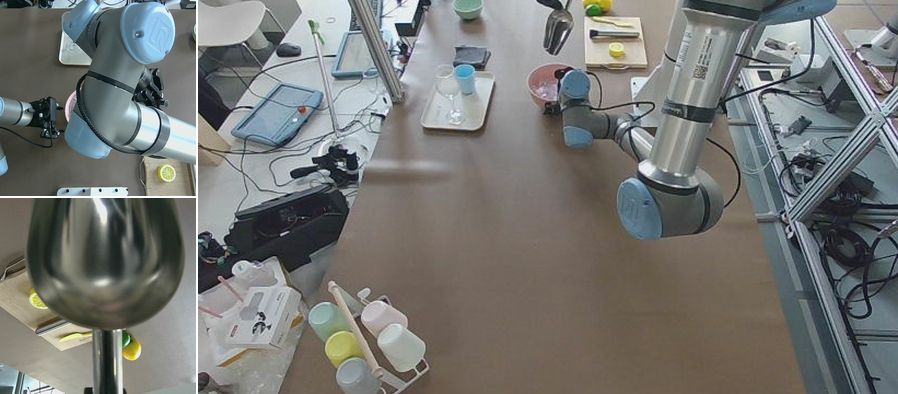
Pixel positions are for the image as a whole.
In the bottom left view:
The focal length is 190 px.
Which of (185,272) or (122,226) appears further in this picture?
(185,272)

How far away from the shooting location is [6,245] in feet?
1.20

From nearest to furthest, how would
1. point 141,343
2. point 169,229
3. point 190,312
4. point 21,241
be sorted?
1. point 169,229
2. point 21,241
3. point 190,312
4. point 141,343

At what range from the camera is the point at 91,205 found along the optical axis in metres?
0.11

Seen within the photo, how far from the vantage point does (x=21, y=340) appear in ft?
1.97

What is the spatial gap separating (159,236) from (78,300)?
0.206 feet

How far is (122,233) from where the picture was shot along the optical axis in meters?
0.11

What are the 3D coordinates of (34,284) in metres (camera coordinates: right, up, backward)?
(-0.037, 0.007, -0.108)

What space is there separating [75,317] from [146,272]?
4.7cm

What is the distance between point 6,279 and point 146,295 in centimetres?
37.4

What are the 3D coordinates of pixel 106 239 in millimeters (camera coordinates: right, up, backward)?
(5, 31, -103)

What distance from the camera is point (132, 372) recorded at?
847mm

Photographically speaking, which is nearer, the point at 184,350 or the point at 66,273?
the point at 66,273

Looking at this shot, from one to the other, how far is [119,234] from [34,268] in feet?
0.17

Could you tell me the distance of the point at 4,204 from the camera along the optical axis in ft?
1.03

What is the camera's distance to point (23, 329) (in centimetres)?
55.9

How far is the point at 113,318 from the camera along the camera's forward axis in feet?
0.33
